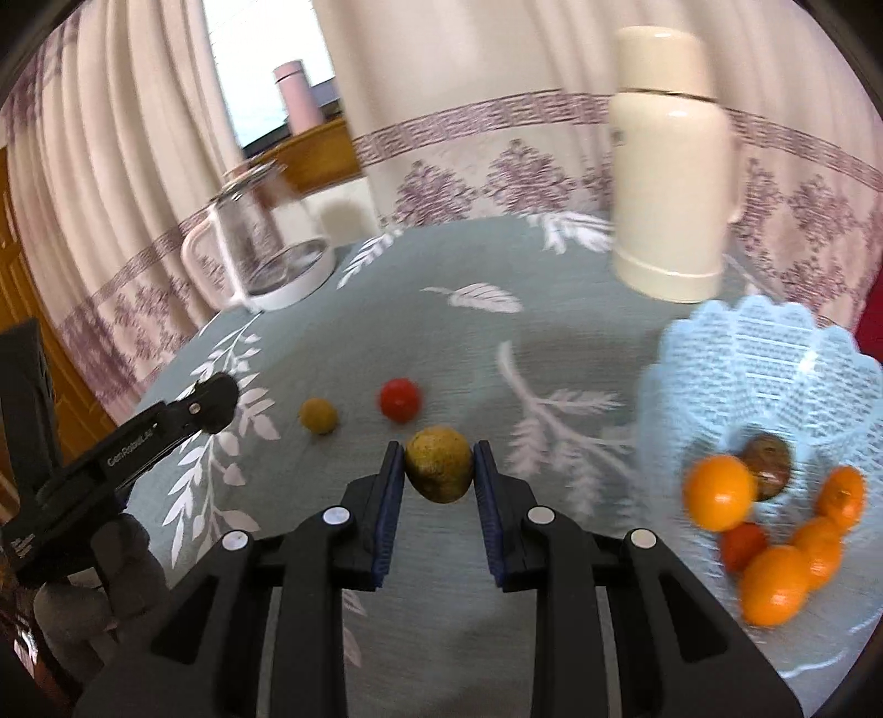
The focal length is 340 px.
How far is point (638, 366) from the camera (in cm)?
21.0
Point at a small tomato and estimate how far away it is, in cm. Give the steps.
Pixel: (399, 399)
Opposite edges: (400, 378), (400, 424)
Size in the image = 424 - 378 = 46 px
True size ≈ 3.1 cm
Depth = focal length * true size / size in the image = 340 * 3.1 / 46 = 22.9 cm
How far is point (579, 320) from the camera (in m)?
0.258
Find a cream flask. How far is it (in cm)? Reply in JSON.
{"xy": [668, 181], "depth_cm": 19.5}
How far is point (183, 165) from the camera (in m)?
0.453
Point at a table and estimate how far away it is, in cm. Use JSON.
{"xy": [458, 341], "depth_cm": 27.3}
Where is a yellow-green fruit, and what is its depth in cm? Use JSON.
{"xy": [439, 463], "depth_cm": 11.1}
